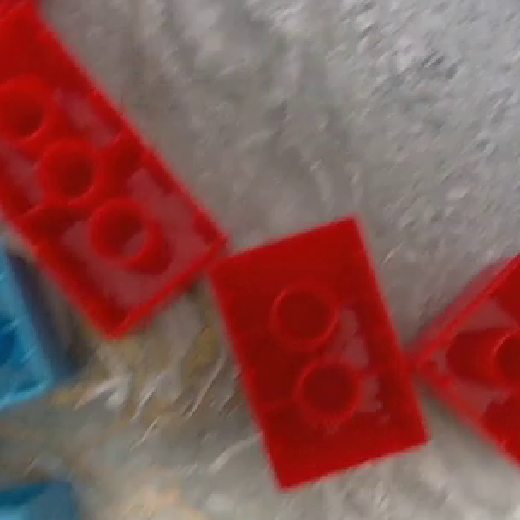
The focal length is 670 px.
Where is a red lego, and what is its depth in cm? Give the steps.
Position in the image: (325, 377)
Opposite edges: (280, 240), (355, 464)
Apparent size = √((355 - 280)² + (464 - 240)²) = 236 px
True size ≈ 4.7 cm
Distance from the camera = focal length × true size / apparent size = 670 × 4.7 / 236 = 13.3 cm
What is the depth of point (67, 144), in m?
0.131
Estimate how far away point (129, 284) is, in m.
0.140
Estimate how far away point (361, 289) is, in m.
0.133
